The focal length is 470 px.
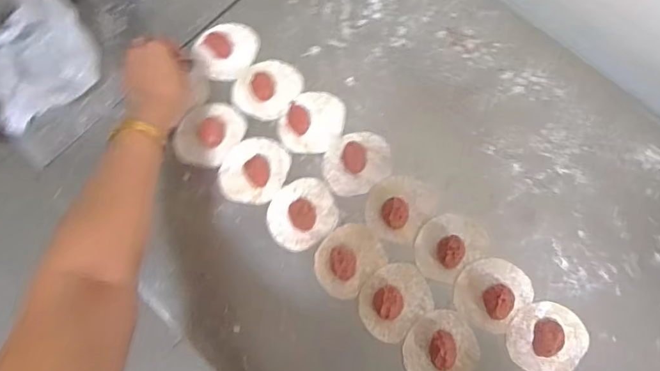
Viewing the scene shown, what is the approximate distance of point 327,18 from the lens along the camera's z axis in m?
0.656

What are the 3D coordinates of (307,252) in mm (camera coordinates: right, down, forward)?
(-27, 80, 564)

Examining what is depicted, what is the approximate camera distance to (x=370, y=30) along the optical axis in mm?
651

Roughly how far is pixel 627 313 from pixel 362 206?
32.6cm

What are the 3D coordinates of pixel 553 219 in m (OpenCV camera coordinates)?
(0.273, 0.042, 0.577)

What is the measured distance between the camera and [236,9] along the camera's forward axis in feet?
2.154

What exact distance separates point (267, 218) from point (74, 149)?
0.911ft

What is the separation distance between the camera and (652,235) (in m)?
0.569

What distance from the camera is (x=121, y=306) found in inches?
13.28

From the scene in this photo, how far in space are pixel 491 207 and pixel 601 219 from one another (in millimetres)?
135

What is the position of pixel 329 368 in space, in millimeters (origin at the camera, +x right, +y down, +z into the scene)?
(-1, 205, 531)

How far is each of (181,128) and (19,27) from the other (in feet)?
0.843

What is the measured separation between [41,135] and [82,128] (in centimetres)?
4.8

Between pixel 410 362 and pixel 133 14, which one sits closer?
pixel 410 362

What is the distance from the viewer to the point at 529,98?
2.034ft

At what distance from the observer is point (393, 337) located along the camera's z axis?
53.6 centimetres

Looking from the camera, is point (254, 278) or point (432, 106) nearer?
point (254, 278)

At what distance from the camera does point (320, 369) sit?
0.531 meters

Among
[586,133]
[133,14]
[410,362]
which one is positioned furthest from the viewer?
[133,14]

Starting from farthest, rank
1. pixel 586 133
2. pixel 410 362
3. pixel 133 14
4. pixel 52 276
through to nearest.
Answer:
1. pixel 133 14
2. pixel 586 133
3. pixel 410 362
4. pixel 52 276

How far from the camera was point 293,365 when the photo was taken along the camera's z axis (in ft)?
1.753

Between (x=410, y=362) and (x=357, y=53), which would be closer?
(x=410, y=362)

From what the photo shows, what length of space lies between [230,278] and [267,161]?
5.93 inches
